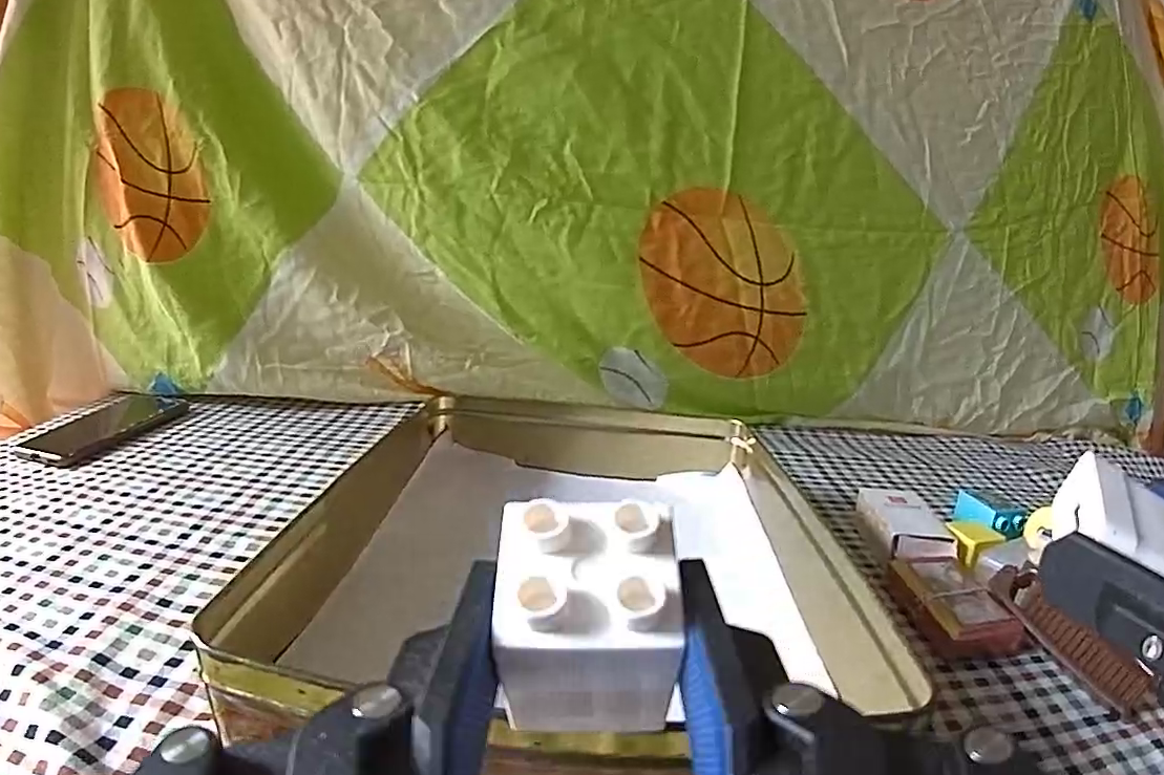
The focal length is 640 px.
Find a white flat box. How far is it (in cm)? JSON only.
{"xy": [1130, 523], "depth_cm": 11.0}
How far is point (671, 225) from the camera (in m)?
0.507
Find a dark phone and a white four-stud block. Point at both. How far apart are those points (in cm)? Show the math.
Dark phone: pixel (102, 427), depth ≈ 39.7 cm
White four-stud block: pixel (587, 612), depth ≈ 9.9 cm
Difference in the image plane ≈ 37.8 cm
Depth difference = 39.7 - 9.9 = 29.8 cm
Distance = √(difference in the image plane² + depth difference²) = √(37.8² + 29.8²) = 48.1 cm
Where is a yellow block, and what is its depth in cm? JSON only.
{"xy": [973, 539], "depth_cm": 30.0}
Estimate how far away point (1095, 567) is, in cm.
10.6
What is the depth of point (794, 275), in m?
0.528
